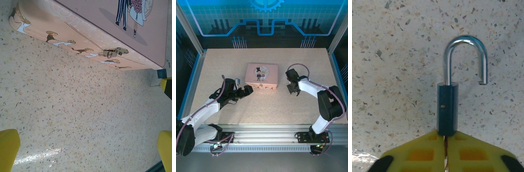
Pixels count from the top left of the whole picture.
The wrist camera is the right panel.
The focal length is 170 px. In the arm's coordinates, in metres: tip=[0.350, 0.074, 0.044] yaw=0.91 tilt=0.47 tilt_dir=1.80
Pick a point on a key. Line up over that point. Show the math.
Key: pixel (445, 151)
Where the gripper would land: (432, 118)
Gap right in the image ≈ -0.007 m (measured in the arm's xy plane; from this camera angle, the point appears right of the landing spot)
Gap up in the image ≈ 0.004 m
Image right, in the arm's axes = (cos(yaw), sin(yaw)) = (cos(0.91), sin(0.91)) = (0.614, 0.790)
Image up, in the arm's axes = (-sin(yaw), cos(yaw)) = (-0.790, 0.614)
Move = gap right × image right + gap up × image up = -0.007 × (0.614, 0.790) + 0.004 × (-0.790, 0.614) = (-0.007, -0.003) m
Goal = tip + move = (0.350, 0.074) + (-0.007, -0.003) = (0.343, 0.071) m
Length of the move = √((-0.007)² + (-0.003)²) = 0.008 m
Lined up already (within 0.02 m)? 0.008 < 0.02, so yes
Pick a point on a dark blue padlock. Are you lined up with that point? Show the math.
Dark blue padlock: pixel (448, 108)
Where the gripper would land: (432, 118)
Gap right in the image ≈ -0.002 m
Gap up in the image ≈ 0.021 m
Image right, in the arm's axes = (cos(yaw), sin(yaw)) = (cos(0.91), sin(0.91)) = (0.614, 0.790)
Image up, in the arm's axes = (-sin(yaw), cos(yaw)) = (-0.790, 0.614)
Move = gap right × image right + gap up × image up = -0.002 × (0.614, 0.790) + 0.021 × (-0.790, 0.614) = (-0.018, 0.011) m
Goal = tip + move = (0.350, 0.074) + (-0.018, 0.011) = (0.332, 0.085) m
Length of the move = √((-0.018)² + 0.011²) = 0.021 m
Lined up (within 0.02 m)? 0.021 ≥ 0.02, so no
